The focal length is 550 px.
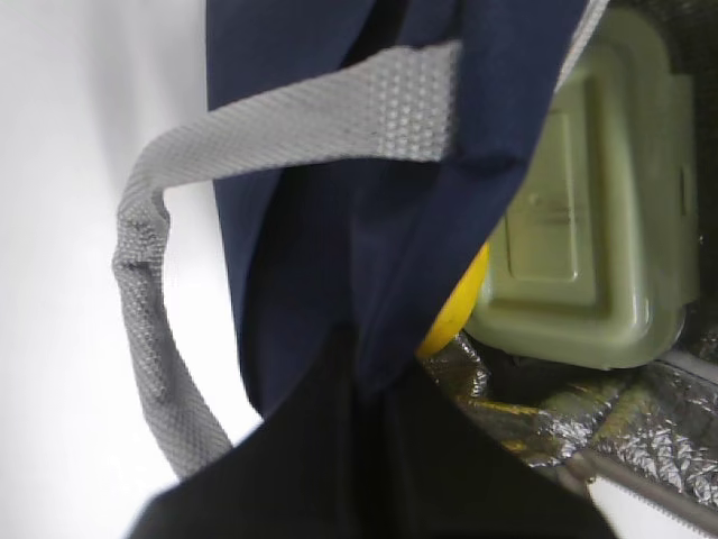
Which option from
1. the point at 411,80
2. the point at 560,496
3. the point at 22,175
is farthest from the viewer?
the point at 22,175

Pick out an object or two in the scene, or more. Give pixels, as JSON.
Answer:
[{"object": "banana", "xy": [458, 317]}, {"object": "green-lidded box", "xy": [588, 225]}]

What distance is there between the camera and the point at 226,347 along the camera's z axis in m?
0.28

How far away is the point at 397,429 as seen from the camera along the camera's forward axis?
77mm

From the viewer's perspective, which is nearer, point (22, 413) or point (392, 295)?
point (392, 295)

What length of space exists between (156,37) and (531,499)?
10.25 inches

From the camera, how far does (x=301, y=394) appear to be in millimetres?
86

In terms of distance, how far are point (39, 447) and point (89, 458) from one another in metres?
0.02

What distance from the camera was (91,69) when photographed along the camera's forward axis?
254 mm

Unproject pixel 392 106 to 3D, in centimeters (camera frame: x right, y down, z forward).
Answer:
(0.5, -2.4, 9.0)

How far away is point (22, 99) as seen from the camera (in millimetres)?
249

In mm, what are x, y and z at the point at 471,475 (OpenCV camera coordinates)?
(13, 26, 65)

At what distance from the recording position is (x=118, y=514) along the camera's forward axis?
282 mm

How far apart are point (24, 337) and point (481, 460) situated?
0.26 m

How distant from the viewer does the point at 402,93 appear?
0.294ft

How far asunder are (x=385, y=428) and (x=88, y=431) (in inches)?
9.48

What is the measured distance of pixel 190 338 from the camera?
0.28m

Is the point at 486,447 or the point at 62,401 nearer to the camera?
the point at 486,447
